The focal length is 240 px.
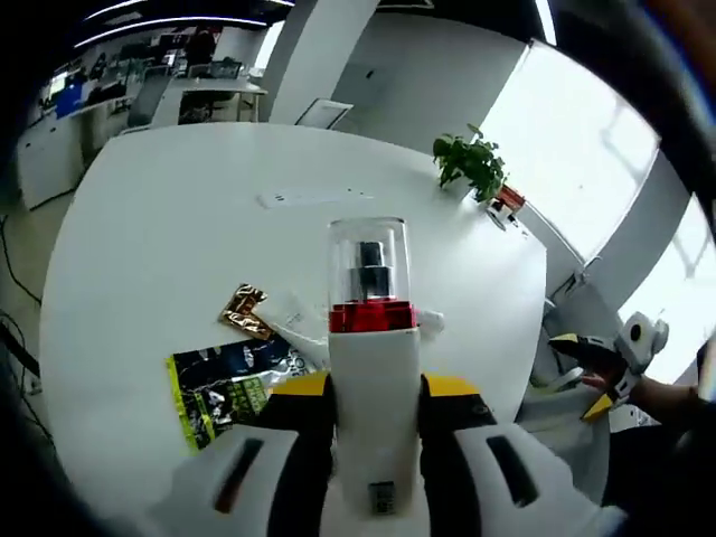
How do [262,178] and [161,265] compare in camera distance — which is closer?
[161,265]

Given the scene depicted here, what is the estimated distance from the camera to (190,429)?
0.443 ft

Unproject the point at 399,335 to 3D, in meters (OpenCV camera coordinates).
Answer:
(0.014, 0.026, 0.089)

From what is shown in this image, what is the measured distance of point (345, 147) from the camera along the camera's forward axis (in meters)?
0.885

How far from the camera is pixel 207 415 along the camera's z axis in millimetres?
154

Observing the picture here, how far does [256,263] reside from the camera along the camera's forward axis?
0.312 meters

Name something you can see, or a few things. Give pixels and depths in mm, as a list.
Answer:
- flat white strip [313,198]: 492 mm
- small gold packet [245,310]: 254 mm
- white bottle [375,369]: 86 mm
- green plant [470,162]: 847 mm
- dark packet [224,386]: 183 mm
- tabletop [168,224]: 280 mm

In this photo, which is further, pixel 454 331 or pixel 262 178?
pixel 262 178

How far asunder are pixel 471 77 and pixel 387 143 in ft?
5.832

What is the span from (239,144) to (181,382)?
25.51 inches

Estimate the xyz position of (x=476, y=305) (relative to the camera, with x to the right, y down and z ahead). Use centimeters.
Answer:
(24.4, 8.3, 46.2)

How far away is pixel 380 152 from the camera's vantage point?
1.055 metres

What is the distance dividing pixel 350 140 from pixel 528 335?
42.01 inches

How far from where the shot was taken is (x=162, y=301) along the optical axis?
206mm

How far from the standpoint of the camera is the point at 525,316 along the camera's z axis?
539 millimetres

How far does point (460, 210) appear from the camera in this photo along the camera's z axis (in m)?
0.911

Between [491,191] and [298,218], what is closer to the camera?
[298,218]

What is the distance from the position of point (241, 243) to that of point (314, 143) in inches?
24.60
